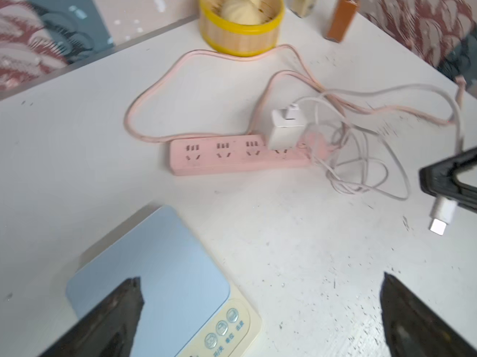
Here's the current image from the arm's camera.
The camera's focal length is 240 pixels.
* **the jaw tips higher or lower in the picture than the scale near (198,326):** Higher.
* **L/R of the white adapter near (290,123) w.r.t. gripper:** Right.
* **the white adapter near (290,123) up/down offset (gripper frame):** 2.3cm down.
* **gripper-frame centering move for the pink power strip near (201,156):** 7.6cm left, 7.1cm down.
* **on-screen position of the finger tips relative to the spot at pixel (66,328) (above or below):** Above.
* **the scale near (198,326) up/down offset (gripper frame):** 17.3cm down.
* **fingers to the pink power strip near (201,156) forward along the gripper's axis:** 23.5cm.
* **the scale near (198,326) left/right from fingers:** 5.9cm left.
